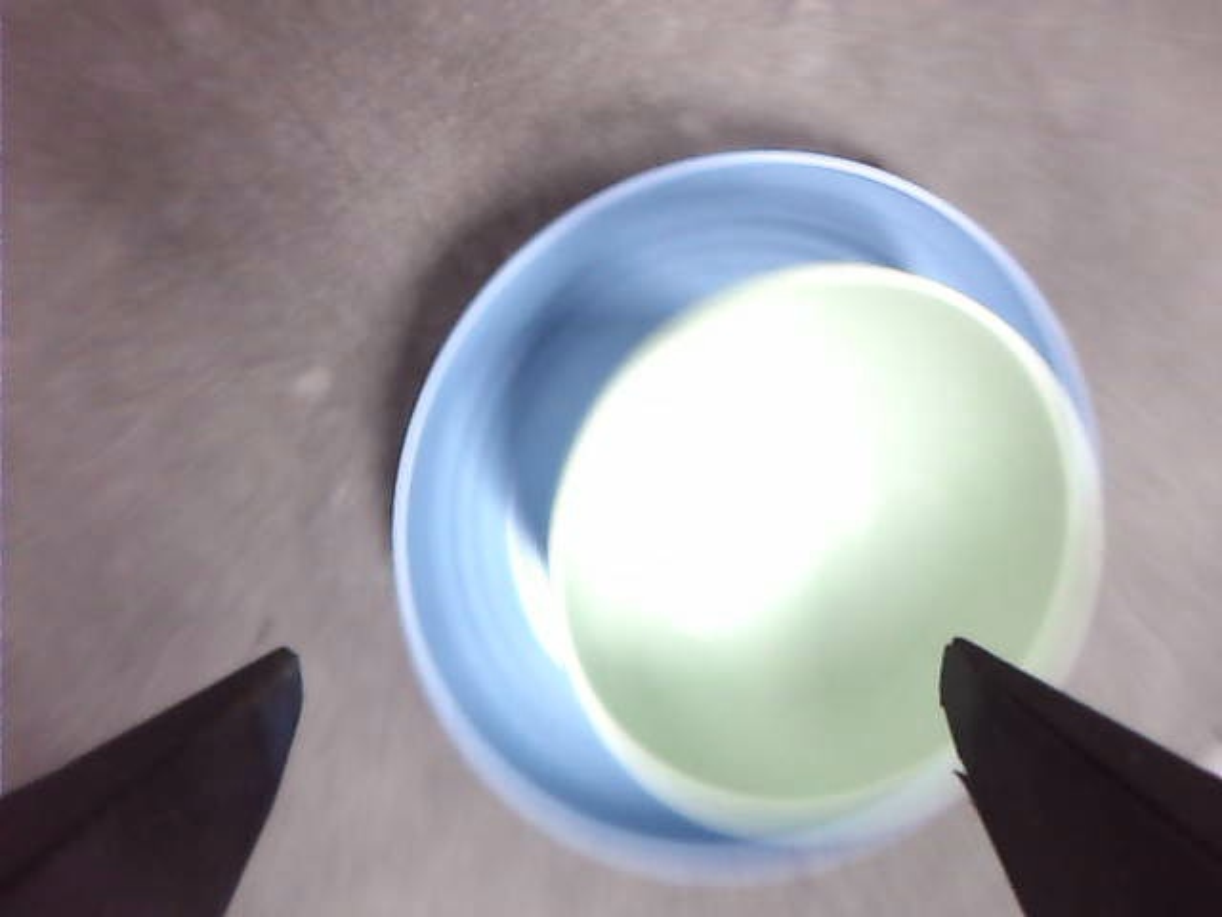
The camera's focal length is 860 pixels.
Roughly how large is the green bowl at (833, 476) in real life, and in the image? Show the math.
Real size: about 13.6 cm
Edge pixels: (569, 673), (1072, 407)
Size in the image = sqrt((1072 - 569)^2 + (673 - 407)^2) = 569 px
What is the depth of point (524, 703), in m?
0.243
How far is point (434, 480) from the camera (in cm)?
22.3
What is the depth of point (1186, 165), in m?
0.277
